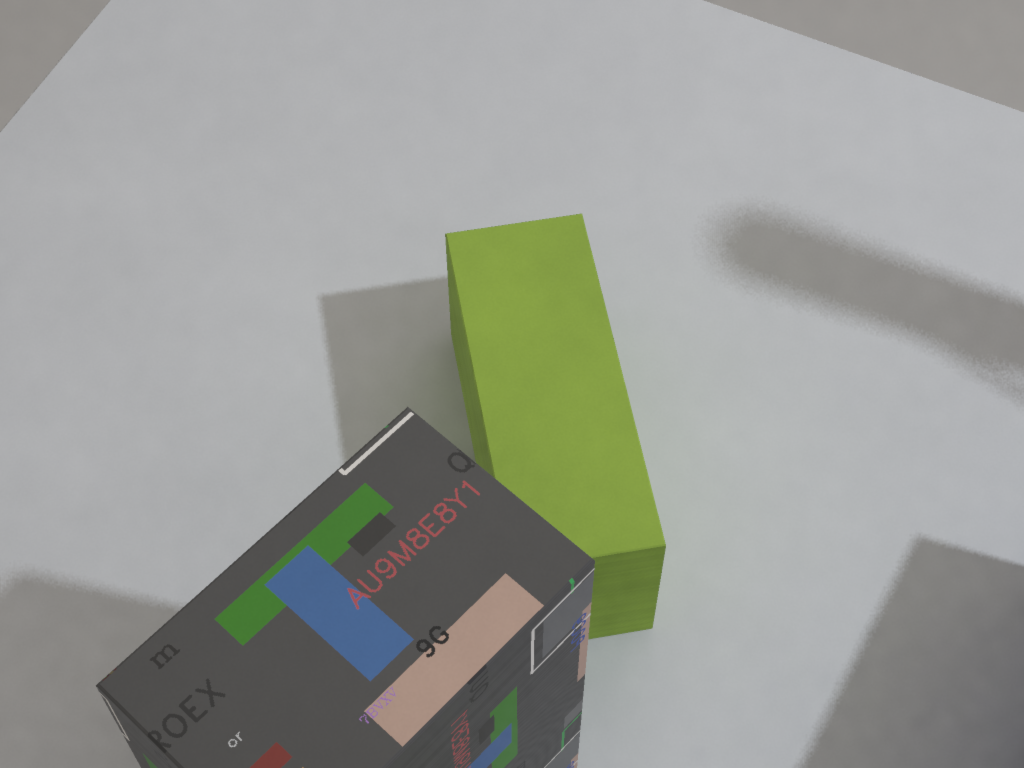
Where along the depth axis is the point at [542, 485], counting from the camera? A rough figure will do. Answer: around 0.53m
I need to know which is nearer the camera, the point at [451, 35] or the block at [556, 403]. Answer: the block at [556, 403]
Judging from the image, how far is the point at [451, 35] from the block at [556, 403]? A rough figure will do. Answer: around 0.23m
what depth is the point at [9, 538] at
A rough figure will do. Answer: around 0.59m
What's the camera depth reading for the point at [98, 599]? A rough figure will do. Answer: around 0.58m
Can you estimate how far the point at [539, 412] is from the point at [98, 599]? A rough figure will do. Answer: around 0.16m
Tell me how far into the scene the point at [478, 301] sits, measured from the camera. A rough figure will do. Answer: around 0.56m
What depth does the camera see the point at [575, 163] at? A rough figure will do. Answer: around 0.67m
